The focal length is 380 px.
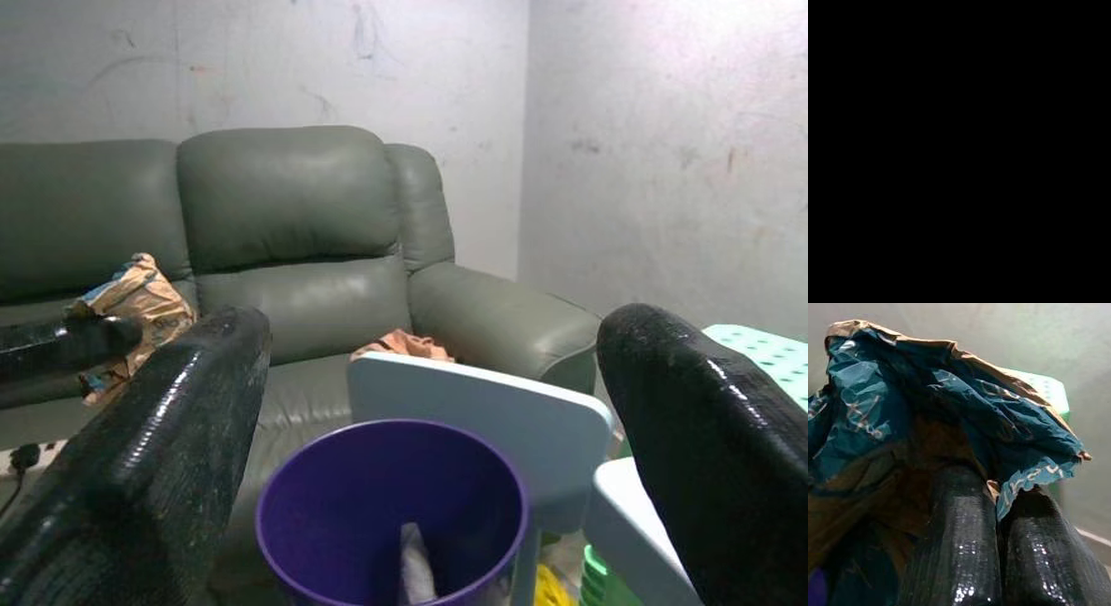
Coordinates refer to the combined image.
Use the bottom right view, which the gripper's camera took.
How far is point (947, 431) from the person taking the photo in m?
0.11

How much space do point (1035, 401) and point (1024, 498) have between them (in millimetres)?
25

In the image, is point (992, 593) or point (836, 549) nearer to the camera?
point (992, 593)

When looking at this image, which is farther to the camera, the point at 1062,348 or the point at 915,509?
the point at 1062,348

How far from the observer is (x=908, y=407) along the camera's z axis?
0.11 meters

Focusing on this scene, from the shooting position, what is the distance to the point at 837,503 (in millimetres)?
125

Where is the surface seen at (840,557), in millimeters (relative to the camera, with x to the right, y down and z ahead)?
(-43, 37, 138)

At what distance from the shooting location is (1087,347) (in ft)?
3.37

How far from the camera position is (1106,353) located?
3.330ft

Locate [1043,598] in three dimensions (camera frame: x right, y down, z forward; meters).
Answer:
(0.013, 0.022, 0.058)

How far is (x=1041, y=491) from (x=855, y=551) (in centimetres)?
8.3

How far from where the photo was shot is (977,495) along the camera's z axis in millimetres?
77

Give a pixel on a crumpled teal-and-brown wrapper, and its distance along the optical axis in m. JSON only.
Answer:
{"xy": [912, 439], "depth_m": 0.119}

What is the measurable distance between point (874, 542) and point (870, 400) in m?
0.06

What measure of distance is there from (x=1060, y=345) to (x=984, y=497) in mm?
1059

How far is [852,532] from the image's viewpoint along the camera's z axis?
139 millimetres

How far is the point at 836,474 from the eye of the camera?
112 mm

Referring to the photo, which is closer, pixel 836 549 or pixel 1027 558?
pixel 1027 558
